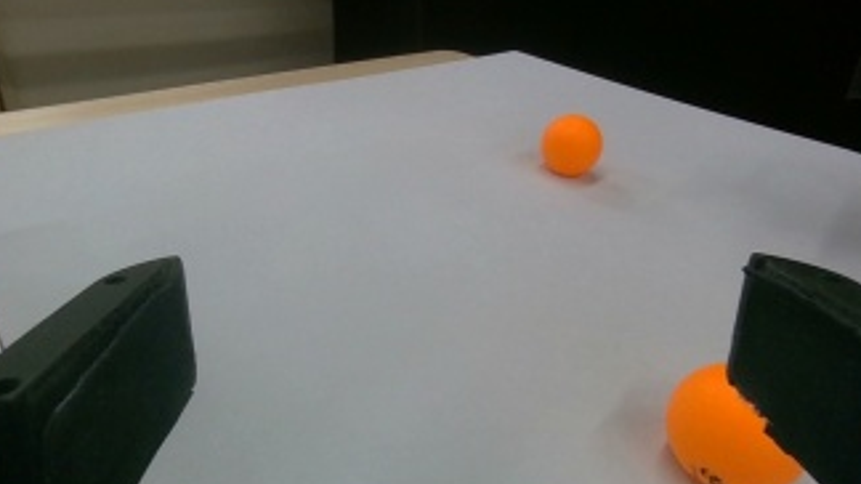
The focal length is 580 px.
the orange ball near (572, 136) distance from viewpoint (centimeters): 36.9
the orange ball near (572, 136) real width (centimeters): 4.0
